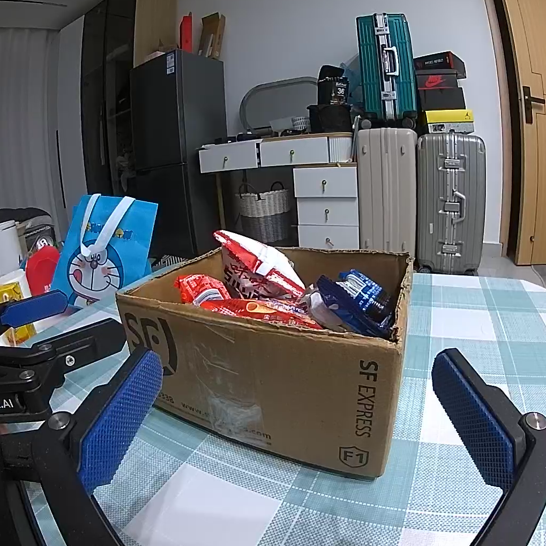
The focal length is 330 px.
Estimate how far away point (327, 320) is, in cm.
23.7
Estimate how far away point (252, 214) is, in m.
2.02
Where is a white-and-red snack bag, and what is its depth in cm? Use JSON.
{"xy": [256, 269], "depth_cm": 27.5}
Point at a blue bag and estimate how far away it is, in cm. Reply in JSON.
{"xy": [104, 253], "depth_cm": 58.9}
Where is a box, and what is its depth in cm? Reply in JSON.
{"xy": [307, 395], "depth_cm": 16.4}
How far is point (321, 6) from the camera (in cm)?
183.9
